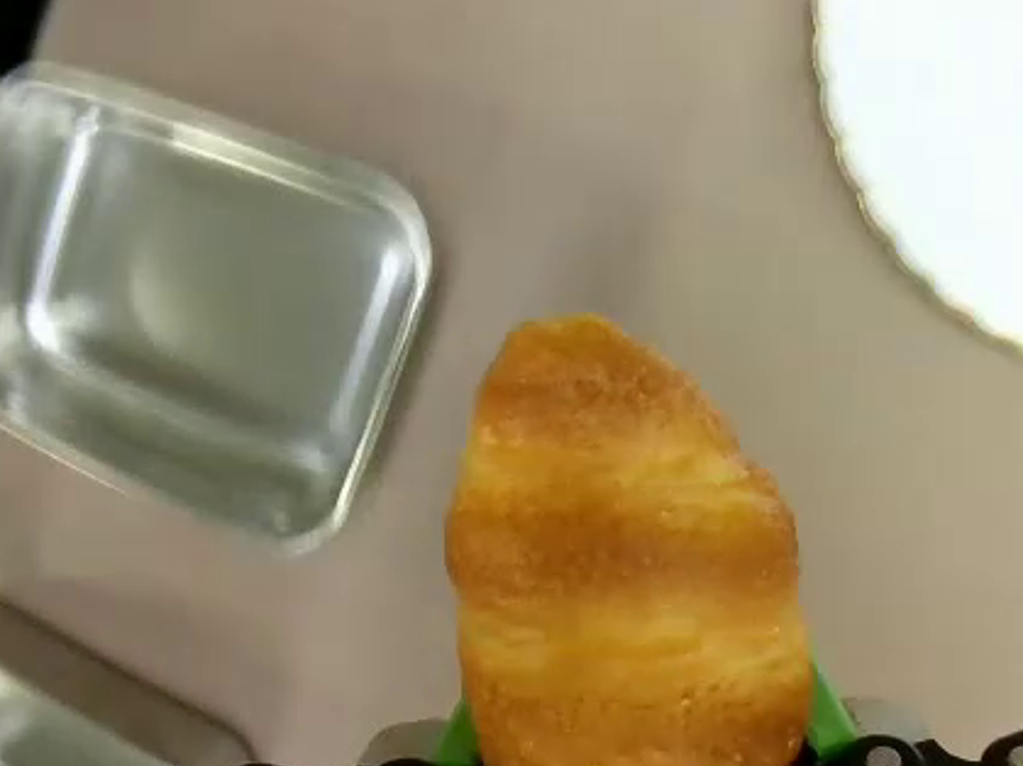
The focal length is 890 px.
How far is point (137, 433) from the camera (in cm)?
31.1
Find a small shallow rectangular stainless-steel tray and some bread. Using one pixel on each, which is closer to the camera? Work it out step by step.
Small shallow rectangular stainless-steel tray: pixel (179, 301), depth ≈ 31.8 cm
Bread: pixel (623, 574), depth ≈ 10.3 cm
Compare the depths: 10.3 < 31.8
Closer: bread
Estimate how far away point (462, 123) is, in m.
0.30
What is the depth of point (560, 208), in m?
0.30
